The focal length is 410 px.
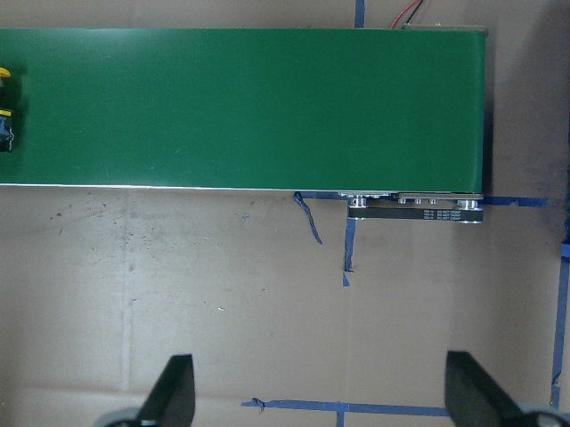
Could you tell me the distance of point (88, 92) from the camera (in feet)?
1.283

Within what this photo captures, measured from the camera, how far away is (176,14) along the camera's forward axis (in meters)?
0.455

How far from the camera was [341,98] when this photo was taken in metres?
0.384

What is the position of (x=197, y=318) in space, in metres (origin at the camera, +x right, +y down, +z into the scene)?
(-0.102, 0.120, 0.470)

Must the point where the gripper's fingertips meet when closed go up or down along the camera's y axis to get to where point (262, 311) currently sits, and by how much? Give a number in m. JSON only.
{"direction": "down", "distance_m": 0.053}

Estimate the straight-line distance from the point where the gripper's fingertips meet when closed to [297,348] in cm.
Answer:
32.2

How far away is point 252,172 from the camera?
387 millimetres

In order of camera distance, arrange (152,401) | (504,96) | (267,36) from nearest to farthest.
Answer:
(152,401) → (267,36) → (504,96)

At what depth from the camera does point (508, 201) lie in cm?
45.4

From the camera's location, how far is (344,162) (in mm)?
385

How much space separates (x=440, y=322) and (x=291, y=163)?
249 mm

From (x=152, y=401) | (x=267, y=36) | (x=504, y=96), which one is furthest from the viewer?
(x=504, y=96)

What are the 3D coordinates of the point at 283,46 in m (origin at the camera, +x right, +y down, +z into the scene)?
(-0.003, -0.155, 0.383)

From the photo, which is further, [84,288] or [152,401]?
[84,288]

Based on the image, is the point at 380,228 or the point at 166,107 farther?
the point at 380,228

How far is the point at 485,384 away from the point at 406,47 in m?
0.334

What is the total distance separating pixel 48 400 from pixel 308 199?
382mm

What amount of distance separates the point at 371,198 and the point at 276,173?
0.319ft

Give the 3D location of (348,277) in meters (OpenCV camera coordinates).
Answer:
(0.069, 0.071, 0.463)

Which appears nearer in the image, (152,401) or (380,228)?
(152,401)

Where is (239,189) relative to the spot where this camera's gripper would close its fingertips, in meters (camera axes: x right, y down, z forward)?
(-0.056, -0.080, 0.227)

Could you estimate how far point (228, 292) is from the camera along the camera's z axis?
467 mm

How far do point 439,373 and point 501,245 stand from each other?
158 mm

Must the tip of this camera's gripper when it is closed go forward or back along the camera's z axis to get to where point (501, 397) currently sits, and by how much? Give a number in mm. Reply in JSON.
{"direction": "back", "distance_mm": 47}

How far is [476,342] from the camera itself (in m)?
0.461

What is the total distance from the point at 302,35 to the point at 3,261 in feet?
1.363

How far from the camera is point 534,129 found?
449mm
